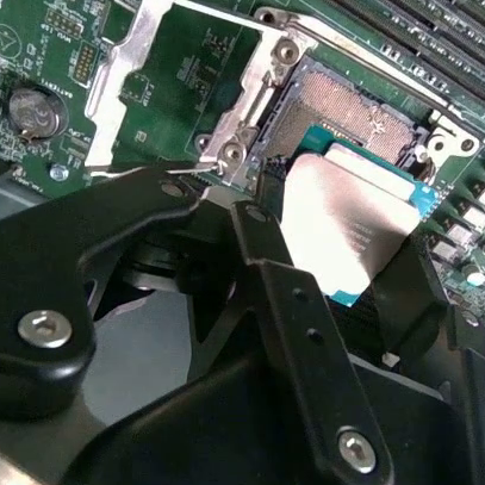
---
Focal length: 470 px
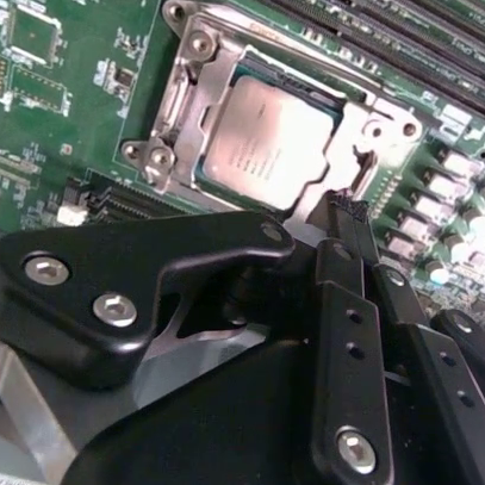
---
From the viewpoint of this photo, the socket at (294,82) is 0.171 metres away.
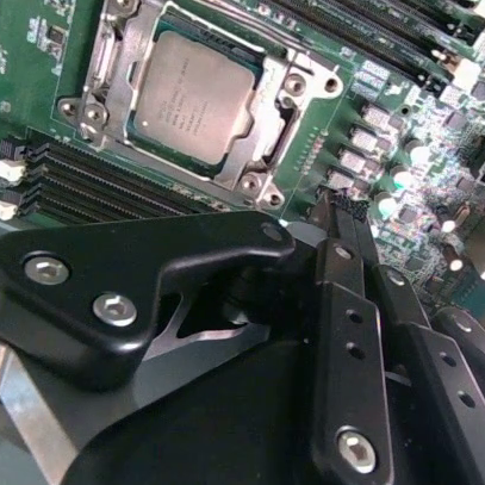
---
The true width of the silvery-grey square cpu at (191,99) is 0.045 metres.
